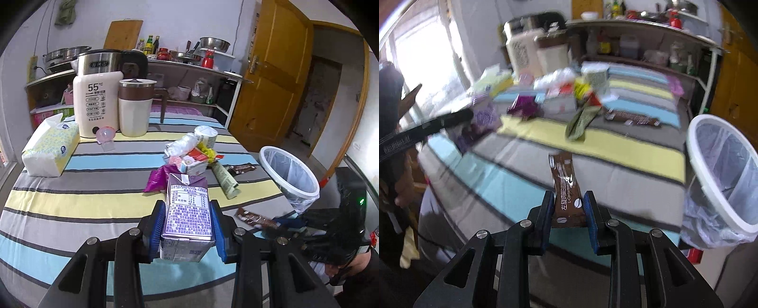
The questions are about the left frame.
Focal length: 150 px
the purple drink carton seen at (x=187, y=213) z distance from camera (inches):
4.0
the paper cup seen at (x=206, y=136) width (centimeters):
4.8
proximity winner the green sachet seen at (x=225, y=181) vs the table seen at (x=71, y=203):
table
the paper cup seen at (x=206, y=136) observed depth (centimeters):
28.6
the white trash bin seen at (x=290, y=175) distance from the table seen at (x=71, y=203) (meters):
0.648
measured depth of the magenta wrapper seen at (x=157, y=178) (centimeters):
20.7
